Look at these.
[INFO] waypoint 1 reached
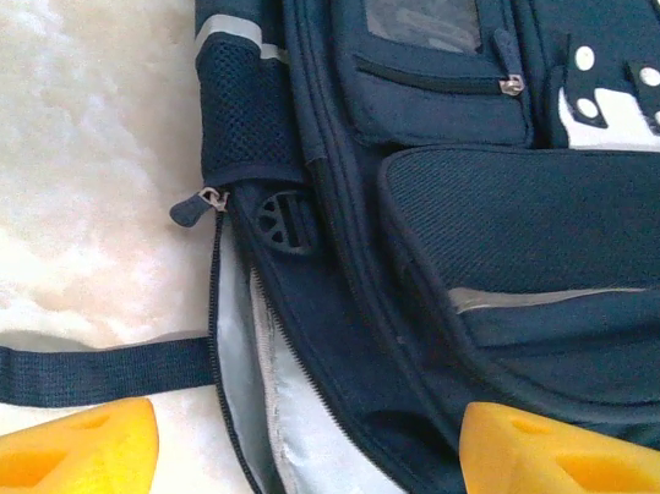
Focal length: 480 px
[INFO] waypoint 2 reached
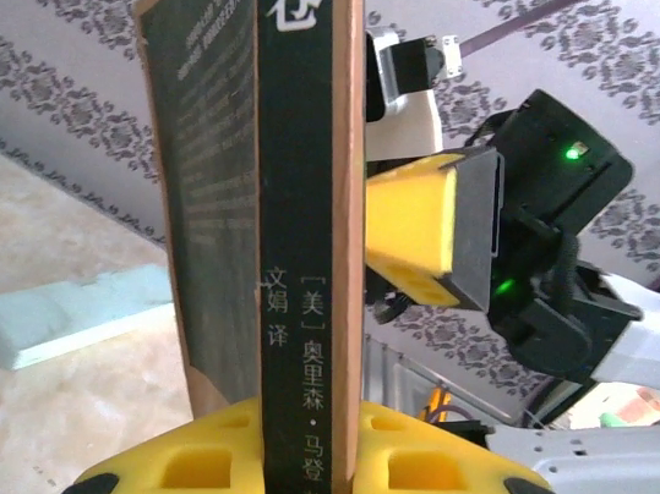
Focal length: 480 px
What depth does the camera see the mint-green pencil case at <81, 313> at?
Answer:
43 cm
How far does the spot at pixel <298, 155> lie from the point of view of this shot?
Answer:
6 cm
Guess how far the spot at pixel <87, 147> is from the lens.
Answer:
65 cm
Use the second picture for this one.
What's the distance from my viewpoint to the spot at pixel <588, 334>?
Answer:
29 cm
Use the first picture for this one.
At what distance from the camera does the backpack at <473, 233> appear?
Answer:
20 cm
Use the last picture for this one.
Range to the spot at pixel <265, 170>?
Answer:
6 cm
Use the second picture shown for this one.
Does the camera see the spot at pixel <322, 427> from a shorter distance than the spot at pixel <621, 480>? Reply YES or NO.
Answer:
YES
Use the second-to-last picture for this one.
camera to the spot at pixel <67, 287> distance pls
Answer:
22 cm
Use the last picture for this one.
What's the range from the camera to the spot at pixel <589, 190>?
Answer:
26 cm
